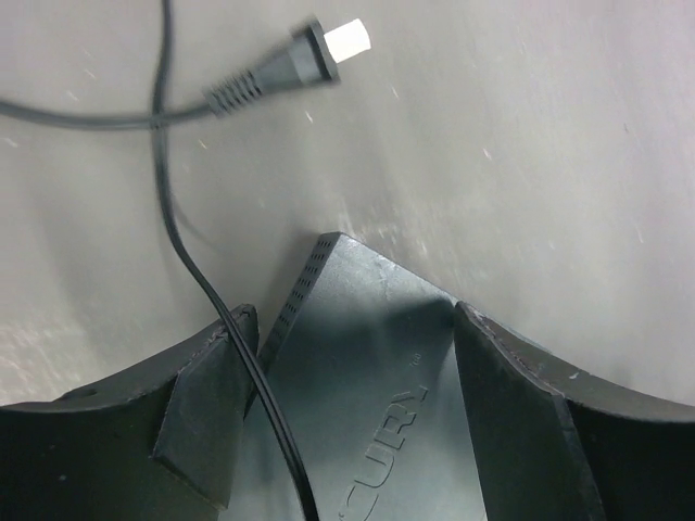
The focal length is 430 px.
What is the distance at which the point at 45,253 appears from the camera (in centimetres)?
13.2

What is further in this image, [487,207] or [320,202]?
[487,207]

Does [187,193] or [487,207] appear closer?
[187,193]

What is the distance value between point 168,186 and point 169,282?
33 mm

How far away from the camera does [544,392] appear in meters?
0.076

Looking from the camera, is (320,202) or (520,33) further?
(520,33)

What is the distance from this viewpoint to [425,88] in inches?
6.62

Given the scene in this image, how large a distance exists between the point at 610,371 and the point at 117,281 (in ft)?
0.717

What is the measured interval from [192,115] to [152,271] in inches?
2.14

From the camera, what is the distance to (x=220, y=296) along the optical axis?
0.149m

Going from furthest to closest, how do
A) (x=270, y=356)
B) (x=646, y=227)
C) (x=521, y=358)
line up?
(x=646, y=227) > (x=270, y=356) > (x=521, y=358)

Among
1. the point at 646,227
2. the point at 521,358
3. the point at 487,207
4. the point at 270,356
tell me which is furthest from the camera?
the point at 646,227

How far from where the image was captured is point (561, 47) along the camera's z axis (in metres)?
0.187

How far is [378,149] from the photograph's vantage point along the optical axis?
16.4 centimetres

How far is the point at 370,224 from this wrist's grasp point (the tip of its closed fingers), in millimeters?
37

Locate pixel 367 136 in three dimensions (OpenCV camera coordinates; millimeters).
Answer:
(6, -48, 162)

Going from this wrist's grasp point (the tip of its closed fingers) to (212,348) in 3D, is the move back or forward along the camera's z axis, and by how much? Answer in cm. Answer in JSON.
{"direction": "back", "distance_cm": 4.6}

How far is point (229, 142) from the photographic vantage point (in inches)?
5.79

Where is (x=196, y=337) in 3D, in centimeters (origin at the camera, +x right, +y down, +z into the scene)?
(-4.2, 2.0, 11.2)

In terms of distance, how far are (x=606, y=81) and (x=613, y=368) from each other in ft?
0.448

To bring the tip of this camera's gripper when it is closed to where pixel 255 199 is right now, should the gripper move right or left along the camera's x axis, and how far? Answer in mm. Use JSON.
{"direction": "left", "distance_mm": 36}

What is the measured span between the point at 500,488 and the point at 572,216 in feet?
0.448

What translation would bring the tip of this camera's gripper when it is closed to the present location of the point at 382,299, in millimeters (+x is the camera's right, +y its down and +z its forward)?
(9, -6, -7)

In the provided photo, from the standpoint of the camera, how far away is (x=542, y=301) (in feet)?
0.625

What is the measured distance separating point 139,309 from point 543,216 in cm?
16.7

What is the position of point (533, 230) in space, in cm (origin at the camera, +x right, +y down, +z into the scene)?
(8.0, -1.4, 18.7)

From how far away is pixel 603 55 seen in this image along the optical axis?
7.64 inches
